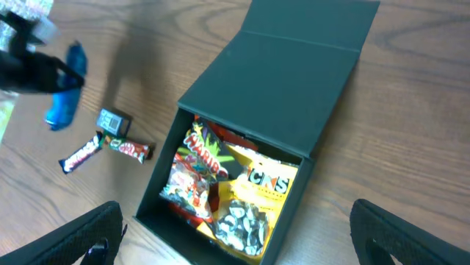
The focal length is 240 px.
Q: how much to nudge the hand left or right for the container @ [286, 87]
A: right by 7 cm
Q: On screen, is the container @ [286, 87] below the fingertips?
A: no
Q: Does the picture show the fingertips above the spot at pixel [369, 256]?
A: yes
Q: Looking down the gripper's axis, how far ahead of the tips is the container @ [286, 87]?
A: 24 cm
